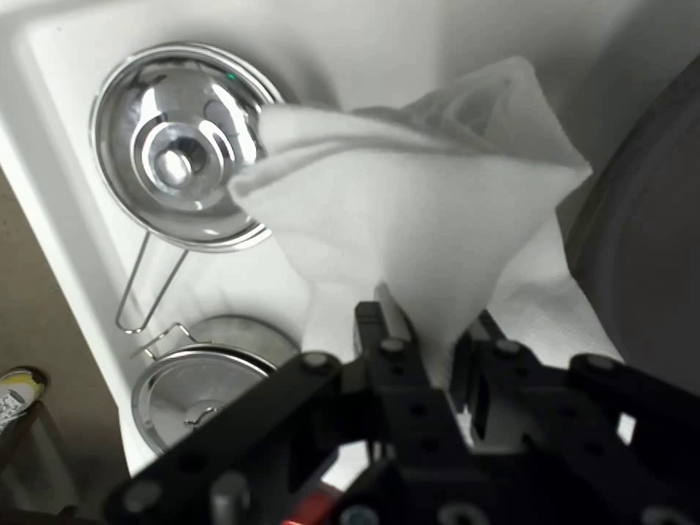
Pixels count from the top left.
Prompt: So how far is the point at (333, 128) from the point at (480, 296) (inches)?
Response: 2.5 inches

Prompt: So how far is the point at (401, 175) from the point at (243, 185) (inches)?
Response: 2.0 inches

Prompt: So how far is the point at (191, 291) from the point at (114, 100) (inches)?
Response: 4.7 inches

Prompt: What depth would a depth sensor at the camera report for the point at (114, 100) (inches)?
Response: 9.2 inches

Prompt: For this image, determine the depth of the point at (191, 291). In inches, please.
Response: 12.3 inches

Prompt: At what distance from the camera does the point at (480, 296) appear (inches)?
Response: 5.9 inches

Prompt: what is distance of the point at (243, 185) to the camera
In inches, please.
Response: 6.5 inches

Prompt: From where this photo was taken, how far away is the point at (401, 175) (inches)?
Response: 5.9 inches

